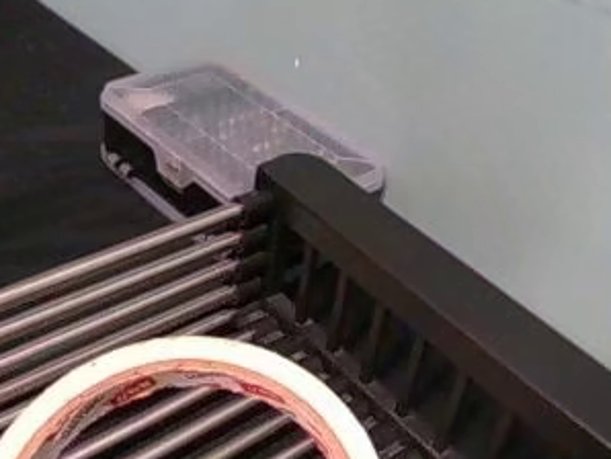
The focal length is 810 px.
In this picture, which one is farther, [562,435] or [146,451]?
[146,451]

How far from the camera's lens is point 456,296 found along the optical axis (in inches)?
11.98

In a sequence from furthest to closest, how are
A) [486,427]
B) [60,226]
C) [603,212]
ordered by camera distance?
[60,226], [603,212], [486,427]

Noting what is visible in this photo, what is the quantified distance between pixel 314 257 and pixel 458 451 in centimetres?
10.3

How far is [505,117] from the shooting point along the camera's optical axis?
381 millimetres

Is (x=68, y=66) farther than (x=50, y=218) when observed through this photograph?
Yes

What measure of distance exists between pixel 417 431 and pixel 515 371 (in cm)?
7.4

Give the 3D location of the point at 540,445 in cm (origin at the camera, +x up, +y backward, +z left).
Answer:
(-7.8, -28.5, -8.5)

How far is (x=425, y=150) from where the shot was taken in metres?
0.427

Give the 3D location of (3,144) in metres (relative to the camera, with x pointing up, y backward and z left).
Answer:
(0.053, -0.518, 0.190)

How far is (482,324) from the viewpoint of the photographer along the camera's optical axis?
29.3cm

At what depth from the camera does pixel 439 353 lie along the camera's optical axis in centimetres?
31.2

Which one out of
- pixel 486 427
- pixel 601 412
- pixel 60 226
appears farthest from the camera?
pixel 60 226

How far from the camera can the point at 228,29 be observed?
52.6 cm

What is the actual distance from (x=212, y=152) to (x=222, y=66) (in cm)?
10.5

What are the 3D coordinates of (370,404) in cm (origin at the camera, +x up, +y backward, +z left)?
(-7.7, -35.1, -2.8)

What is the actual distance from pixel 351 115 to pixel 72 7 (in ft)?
1.068

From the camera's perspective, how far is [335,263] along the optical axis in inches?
13.40

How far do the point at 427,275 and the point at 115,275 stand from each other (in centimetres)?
12.6

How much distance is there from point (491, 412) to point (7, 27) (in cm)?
52.2

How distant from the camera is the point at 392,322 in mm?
331

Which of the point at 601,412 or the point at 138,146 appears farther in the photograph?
the point at 138,146

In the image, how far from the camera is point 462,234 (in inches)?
16.76
